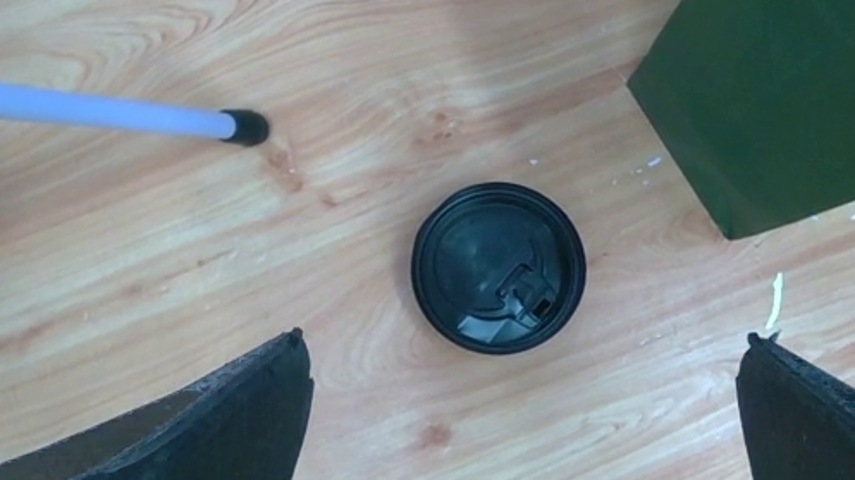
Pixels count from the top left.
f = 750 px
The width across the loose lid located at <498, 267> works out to 9.3 centimetres.
